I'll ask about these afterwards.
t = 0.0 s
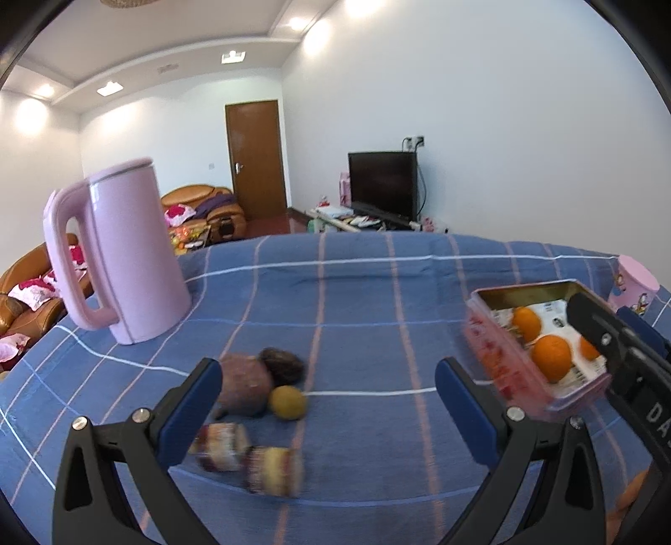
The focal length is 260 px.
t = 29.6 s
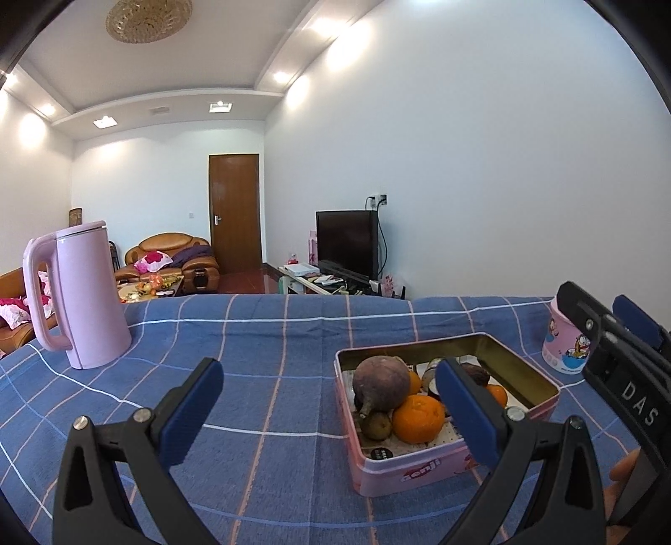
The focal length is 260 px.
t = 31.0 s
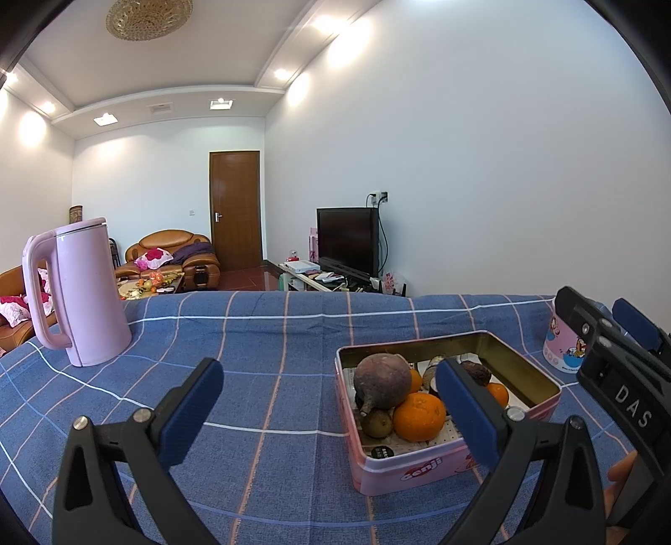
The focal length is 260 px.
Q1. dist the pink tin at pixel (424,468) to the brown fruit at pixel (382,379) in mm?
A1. The actual distance between the pink tin at pixel (424,468) and the brown fruit at pixel (382,379) is close to 77 mm.

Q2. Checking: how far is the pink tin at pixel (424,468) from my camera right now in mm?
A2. In camera coordinates, the pink tin at pixel (424,468) has a depth of 132 mm.

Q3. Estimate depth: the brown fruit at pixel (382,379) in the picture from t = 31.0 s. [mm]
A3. Along the camera's viewing axis, the brown fruit at pixel (382,379) in the picture from t = 31.0 s is 186 mm out.

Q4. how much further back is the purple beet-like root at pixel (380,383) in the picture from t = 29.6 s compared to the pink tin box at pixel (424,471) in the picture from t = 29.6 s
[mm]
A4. The depth gap between the pink tin box at pixel (424,471) in the picture from t = 29.6 s and the farther purple beet-like root at pixel (380,383) in the picture from t = 29.6 s is 54 mm.

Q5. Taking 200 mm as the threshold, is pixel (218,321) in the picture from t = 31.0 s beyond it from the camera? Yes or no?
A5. yes

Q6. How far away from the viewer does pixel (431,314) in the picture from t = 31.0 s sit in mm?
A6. Pixel (431,314) in the picture from t = 31.0 s sits 338 mm from the camera.

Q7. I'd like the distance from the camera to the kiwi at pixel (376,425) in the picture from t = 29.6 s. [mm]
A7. Seen from the camera, the kiwi at pixel (376,425) in the picture from t = 29.6 s lies at a depth of 190 mm.

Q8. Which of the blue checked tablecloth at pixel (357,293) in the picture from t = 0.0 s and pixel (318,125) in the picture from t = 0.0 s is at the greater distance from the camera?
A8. Of the blue checked tablecloth at pixel (357,293) in the picture from t = 0.0 s and pixel (318,125) in the picture from t = 0.0 s, the camera is farther from pixel (318,125) in the picture from t = 0.0 s.

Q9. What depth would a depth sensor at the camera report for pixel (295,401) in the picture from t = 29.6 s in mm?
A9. The camera is separated from pixel (295,401) in the picture from t = 29.6 s by 249 mm.

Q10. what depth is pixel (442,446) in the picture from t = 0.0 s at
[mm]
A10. The distance from the camera to pixel (442,446) in the picture from t = 0.0 s comes out to 138 mm.

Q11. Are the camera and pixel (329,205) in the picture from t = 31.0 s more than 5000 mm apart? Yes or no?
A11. no

